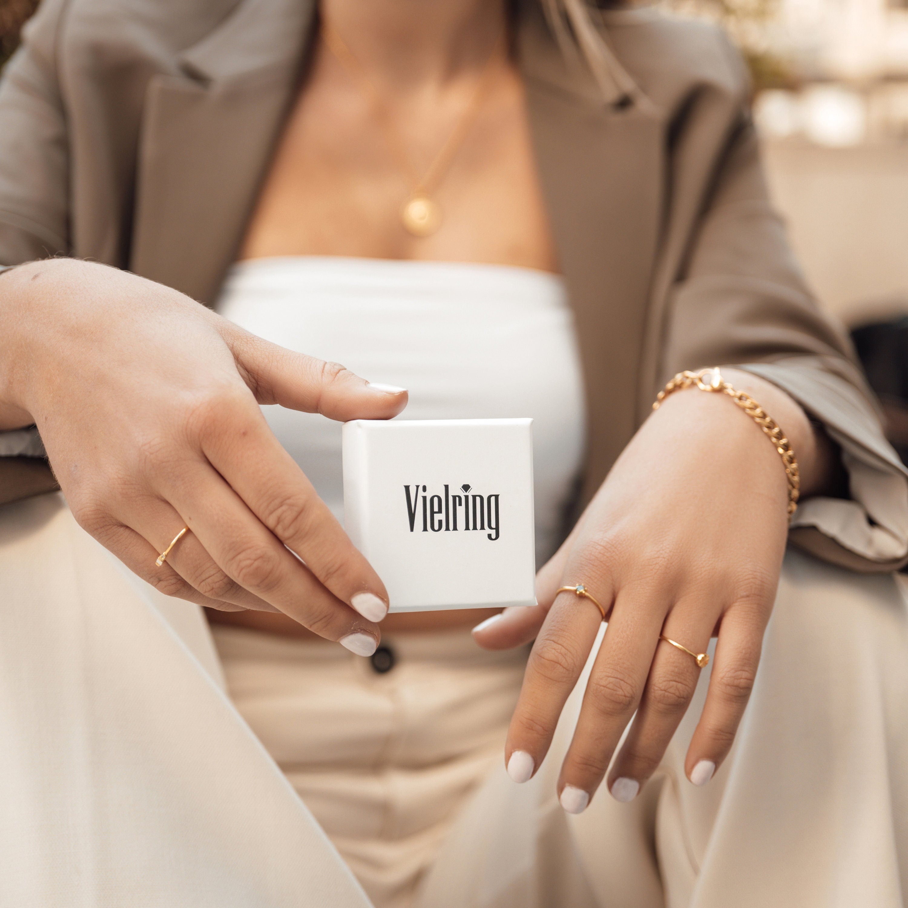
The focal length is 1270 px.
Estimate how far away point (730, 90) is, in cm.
61.5
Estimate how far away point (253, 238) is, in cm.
58.8
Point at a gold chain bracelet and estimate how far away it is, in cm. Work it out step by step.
Pixel: (751, 410)
Edge pixels: (678, 372), (800, 474)
Size in pixels = √((800 − 678)² + (474 − 372)²) = 159 px
Real size ≈ 5.9 cm
Depth = focal length × real size / size in pixels = 1270 × 5.9 / 159 = 47.1 cm
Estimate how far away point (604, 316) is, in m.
0.59
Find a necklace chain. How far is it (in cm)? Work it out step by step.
Pixel: (422, 185)
Edge pixels: (326, 22), (439, 223)
Size in pixels = √((439 − 326)² + (223 − 22)²) = 231 px
Real size ≈ 11.3 cm
Depth = focal length × real size / size in pixels = 1270 × 11.3 / 231 = 62.1 cm
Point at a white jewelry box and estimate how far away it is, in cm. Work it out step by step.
Pixel: (443, 508)
Edge pixels: (360, 419), (532, 605)
Size in pixels = √((532 − 360)² + (605 − 419)²) = 253 px
Real size ≈ 7.9 cm
Depth = focal length × real size / size in pixels = 1270 × 7.9 / 253 = 39.7 cm
